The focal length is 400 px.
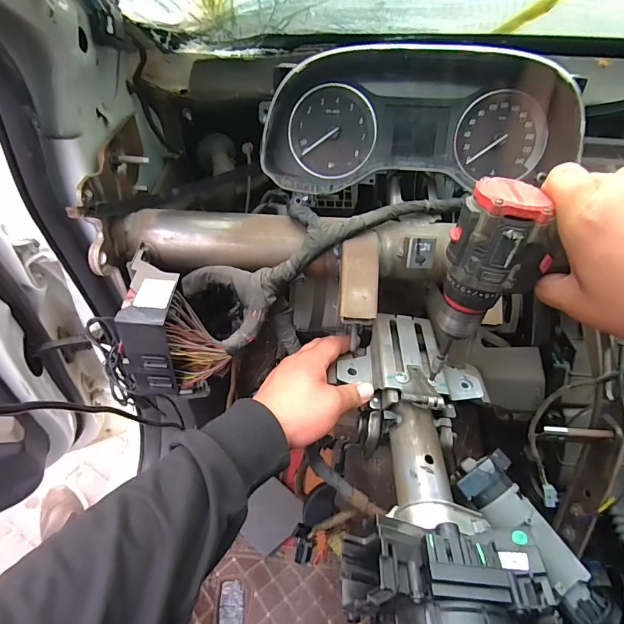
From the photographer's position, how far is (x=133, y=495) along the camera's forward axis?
0.28 meters

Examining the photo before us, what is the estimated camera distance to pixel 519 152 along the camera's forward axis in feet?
1.51

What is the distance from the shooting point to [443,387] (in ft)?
1.40

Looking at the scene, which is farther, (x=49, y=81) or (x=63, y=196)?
(x=63, y=196)

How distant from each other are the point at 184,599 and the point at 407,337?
330mm

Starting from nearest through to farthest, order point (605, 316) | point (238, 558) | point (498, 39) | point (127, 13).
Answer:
point (605, 316) < point (127, 13) < point (498, 39) < point (238, 558)

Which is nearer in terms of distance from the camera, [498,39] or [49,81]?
[49,81]

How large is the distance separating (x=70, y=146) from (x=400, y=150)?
34.4 centimetres

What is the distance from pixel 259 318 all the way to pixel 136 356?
129 millimetres

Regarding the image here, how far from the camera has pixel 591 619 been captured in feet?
1.01

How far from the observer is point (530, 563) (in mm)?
280

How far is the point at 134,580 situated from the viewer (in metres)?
0.25

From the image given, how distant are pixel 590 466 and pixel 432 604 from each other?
39.2cm

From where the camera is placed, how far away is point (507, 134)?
0.45 m

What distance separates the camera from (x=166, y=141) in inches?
21.71

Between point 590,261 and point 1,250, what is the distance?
0.57 meters

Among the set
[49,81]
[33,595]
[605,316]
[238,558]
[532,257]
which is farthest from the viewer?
[238,558]

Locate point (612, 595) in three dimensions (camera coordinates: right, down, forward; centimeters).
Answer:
(43.6, 41.2, 58.6)

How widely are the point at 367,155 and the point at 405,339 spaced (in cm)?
21.8

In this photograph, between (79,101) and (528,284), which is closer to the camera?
(528,284)

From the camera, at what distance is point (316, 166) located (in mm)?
479

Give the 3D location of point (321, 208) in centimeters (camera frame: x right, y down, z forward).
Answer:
(1.4, -14.7, 57.7)

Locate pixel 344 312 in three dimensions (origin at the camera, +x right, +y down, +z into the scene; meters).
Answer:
(0.034, 0.000, 0.418)
